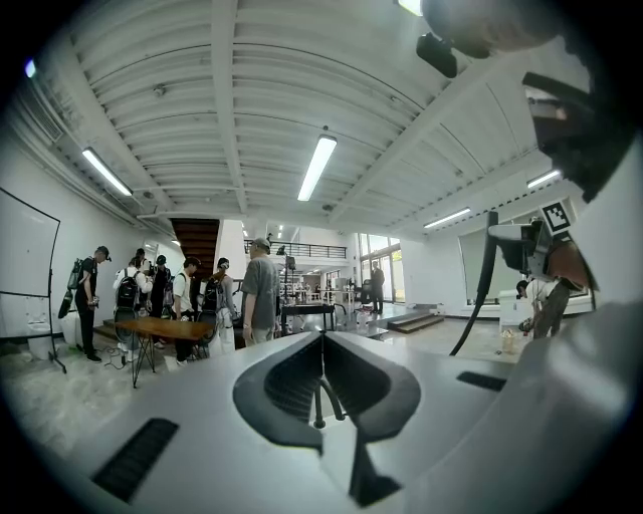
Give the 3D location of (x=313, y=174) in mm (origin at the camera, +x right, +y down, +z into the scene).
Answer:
(-32, -1025, 1698)

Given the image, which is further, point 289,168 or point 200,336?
point 289,168

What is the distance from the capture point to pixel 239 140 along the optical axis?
4.668 ft

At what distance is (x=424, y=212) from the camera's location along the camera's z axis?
295.5 centimetres

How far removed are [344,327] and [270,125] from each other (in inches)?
139.72

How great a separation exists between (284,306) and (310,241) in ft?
9.910

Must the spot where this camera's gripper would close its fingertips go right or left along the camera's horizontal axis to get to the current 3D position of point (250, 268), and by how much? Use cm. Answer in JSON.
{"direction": "left", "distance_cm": 59.8}

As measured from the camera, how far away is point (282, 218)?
3.203 metres

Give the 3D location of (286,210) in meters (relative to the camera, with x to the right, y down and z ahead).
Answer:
(-0.664, -1.068, 3.244)

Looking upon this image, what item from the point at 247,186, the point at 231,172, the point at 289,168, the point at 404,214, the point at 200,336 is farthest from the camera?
the point at 404,214

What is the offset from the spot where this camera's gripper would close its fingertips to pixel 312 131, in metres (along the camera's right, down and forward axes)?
(-0.048, -1.484, 1.287)

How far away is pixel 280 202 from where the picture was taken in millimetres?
2925

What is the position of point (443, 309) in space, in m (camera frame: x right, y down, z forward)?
(4.009, 1.639, 3.793)

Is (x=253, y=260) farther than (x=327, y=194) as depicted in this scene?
No

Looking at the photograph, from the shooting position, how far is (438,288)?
4069 mm

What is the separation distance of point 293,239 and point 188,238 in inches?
131.72

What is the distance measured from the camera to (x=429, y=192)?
7.713 feet

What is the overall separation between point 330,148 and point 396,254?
5.297 m

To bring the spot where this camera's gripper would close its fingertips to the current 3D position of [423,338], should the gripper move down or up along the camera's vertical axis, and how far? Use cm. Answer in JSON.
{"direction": "down", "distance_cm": 165.8}

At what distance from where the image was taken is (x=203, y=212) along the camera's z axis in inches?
103.88

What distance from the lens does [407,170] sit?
6.228 feet

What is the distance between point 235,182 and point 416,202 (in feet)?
11.177

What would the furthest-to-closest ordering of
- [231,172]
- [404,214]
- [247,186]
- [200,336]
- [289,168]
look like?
[404,214] → [247,186] → [289,168] → [231,172] → [200,336]

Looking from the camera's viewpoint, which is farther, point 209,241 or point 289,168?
point 209,241

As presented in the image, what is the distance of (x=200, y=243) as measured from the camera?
3430 millimetres

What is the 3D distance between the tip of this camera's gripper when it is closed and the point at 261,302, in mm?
1328

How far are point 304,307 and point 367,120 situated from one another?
113.25 inches
